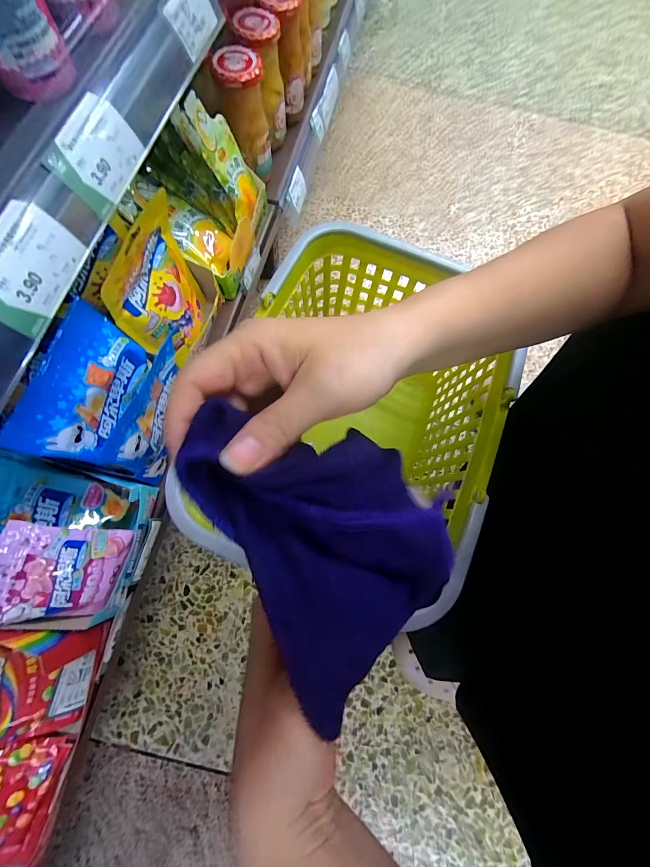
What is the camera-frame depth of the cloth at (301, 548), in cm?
12.8
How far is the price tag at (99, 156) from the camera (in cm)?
21.2
